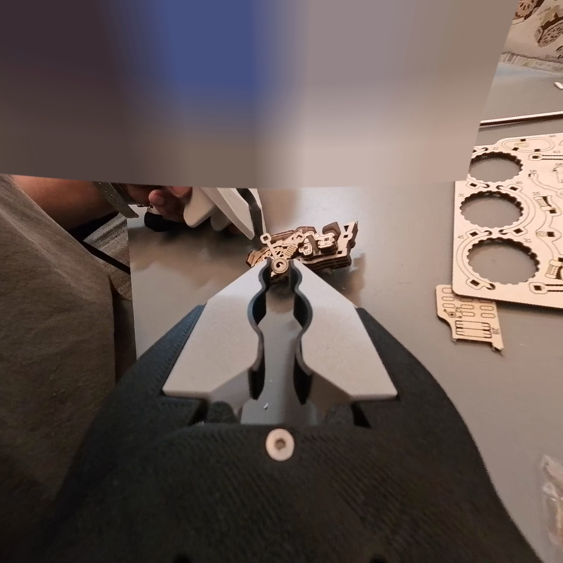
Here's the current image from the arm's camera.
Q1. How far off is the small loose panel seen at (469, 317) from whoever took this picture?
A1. 13.6 cm

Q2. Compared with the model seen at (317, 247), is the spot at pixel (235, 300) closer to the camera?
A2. yes

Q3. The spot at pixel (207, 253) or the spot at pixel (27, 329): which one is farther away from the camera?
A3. the spot at pixel (207, 253)

